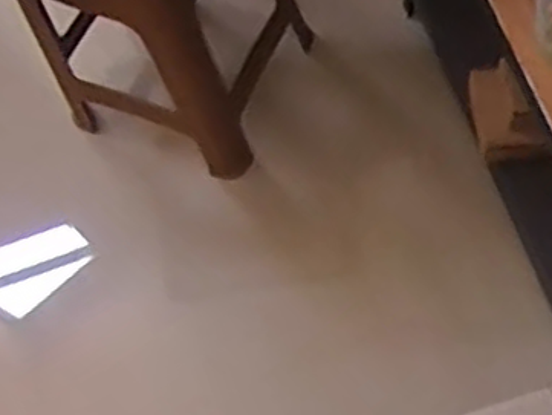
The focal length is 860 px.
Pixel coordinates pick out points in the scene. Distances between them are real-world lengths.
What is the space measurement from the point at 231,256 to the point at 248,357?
1.178 ft

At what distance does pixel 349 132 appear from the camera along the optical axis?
1814mm

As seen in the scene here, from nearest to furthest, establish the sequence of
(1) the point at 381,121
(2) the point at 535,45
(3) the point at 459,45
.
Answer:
(2) the point at 535,45 < (3) the point at 459,45 < (1) the point at 381,121

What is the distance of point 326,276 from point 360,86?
1.822 feet

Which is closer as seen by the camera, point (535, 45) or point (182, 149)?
point (535, 45)

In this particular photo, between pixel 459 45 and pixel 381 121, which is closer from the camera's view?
pixel 459 45

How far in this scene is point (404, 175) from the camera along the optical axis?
192.8 cm

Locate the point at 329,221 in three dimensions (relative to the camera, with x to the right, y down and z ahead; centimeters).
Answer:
(12.5, 3.2, 198.8)

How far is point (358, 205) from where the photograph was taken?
6.437 ft

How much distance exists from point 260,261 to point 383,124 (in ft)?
1.56

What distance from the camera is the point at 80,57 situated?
1733 mm

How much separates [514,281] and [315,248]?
0.49 meters

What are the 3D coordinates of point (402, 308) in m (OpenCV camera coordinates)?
(0.318, 0.254, 2.135)

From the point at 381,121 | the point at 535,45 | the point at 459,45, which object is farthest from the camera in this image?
the point at 381,121

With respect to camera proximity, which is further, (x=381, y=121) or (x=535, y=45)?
(x=381, y=121)

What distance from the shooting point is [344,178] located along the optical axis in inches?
74.91

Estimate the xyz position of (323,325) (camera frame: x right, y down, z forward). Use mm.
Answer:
(122, 300, 2189)

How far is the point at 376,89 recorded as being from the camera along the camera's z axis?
68.89 inches

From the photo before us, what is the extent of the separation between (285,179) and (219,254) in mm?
305

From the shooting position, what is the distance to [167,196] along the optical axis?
1.94 m

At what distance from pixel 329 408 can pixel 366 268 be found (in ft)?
1.47

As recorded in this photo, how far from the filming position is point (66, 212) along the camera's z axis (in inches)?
83.83

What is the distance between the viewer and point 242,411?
7.897 feet
